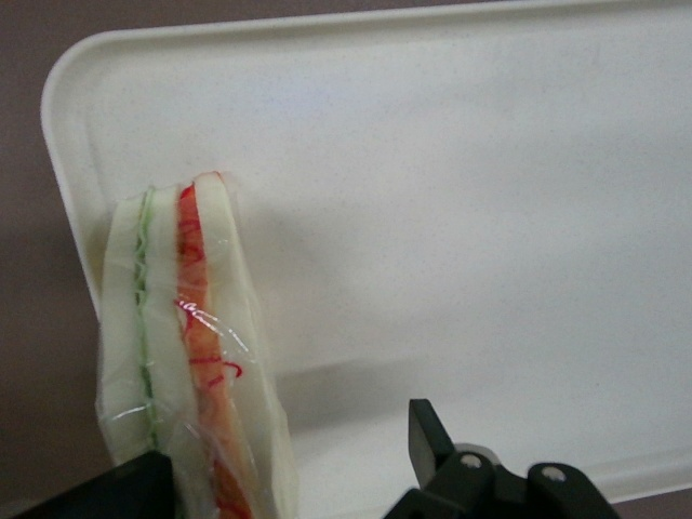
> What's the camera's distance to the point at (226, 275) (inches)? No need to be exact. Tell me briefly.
Around 5 in.
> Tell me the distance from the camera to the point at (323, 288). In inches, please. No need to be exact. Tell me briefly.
Approximately 8 in.
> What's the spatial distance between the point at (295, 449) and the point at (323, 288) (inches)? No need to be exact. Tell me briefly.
4 in or so.
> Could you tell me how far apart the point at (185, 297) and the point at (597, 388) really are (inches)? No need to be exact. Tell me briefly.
Best guess: 9 in.
